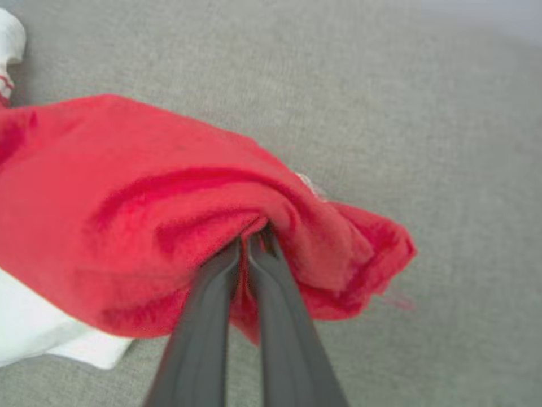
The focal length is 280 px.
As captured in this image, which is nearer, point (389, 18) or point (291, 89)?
point (291, 89)

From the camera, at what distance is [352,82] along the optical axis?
0.635 ft

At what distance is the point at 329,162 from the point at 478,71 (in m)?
0.145

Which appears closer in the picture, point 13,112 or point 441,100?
point 13,112

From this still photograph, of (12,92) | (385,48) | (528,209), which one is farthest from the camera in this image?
(385,48)

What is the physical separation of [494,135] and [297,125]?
0.451ft

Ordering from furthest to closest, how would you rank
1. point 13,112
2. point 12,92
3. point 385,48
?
point 385,48
point 12,92
point 13,112

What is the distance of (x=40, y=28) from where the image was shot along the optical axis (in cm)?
17.7

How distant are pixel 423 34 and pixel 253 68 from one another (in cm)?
13.9

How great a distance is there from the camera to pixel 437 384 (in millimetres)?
155

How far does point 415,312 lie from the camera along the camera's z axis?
0.161 m

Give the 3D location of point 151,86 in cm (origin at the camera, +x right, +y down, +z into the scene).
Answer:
(-7.9, -7.8, 17.3)

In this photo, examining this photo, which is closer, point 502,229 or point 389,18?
point 502,229

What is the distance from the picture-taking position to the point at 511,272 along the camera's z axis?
6.89 inches

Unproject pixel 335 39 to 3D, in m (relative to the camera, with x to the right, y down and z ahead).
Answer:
(0.047, -0.120, 0.204)

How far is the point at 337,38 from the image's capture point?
0.671 feet

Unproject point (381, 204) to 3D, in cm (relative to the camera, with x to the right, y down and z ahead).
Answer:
(6.5, 0.0, 17.2)

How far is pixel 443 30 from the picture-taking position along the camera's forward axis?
0.225m

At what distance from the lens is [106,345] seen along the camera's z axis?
0.130 meters

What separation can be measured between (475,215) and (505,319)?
61 millimetres

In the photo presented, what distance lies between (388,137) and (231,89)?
10.7cm

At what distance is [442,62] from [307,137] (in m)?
0.126

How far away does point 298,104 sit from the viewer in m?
0.183
